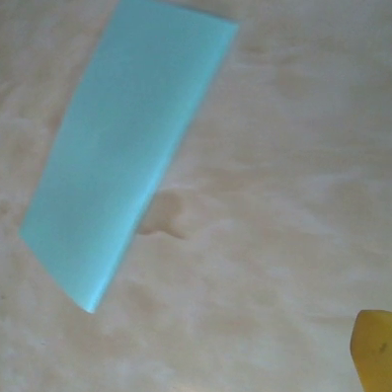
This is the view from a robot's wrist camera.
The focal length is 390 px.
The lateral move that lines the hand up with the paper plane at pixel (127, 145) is 2 centimetres left.
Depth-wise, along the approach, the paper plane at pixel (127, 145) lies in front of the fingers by 17 centimetres.
